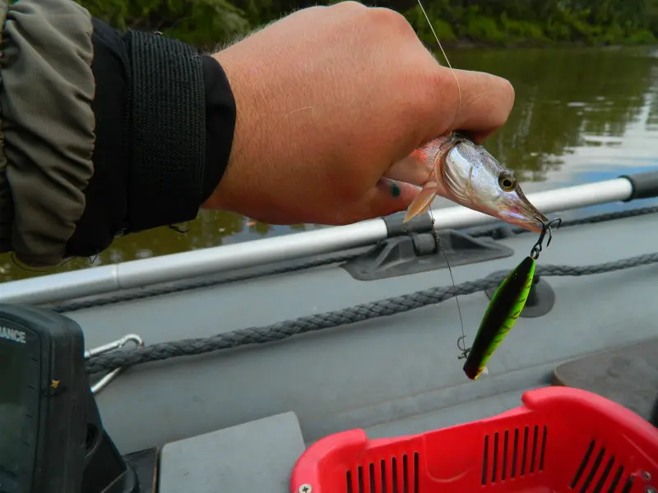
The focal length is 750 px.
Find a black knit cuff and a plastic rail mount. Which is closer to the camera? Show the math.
Black knit cuff: at (164, 131), depth ≈ 34.9 cm
Plastic rail mount: at (423, 254), depth ≈ 67.2 cm
Compare the depths: 34.9 < 67.2
Closer to the camera: black knit cuff
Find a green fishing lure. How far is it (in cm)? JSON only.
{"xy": [503, 310], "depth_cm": 38.3}
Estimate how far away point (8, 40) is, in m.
0.32
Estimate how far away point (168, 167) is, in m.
0.35
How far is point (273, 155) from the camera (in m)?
0.37
